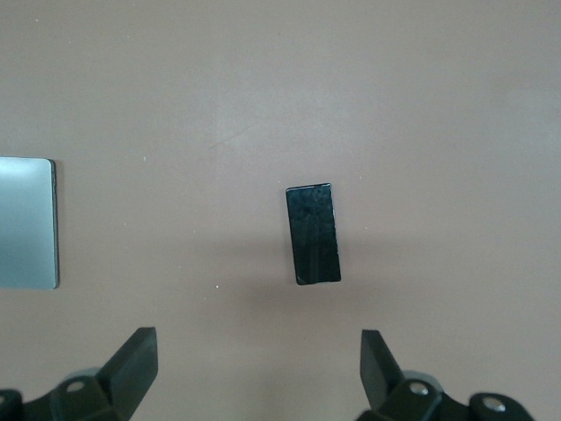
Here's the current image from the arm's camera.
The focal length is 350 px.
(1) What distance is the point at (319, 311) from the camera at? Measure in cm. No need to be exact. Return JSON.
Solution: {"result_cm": 57}
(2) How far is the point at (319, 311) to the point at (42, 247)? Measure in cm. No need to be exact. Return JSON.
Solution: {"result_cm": 46}
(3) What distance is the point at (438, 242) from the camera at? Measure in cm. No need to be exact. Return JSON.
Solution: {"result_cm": 55}
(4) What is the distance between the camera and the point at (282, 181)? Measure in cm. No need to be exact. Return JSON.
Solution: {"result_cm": 55}
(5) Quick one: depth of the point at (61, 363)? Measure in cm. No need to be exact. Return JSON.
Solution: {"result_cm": 59}
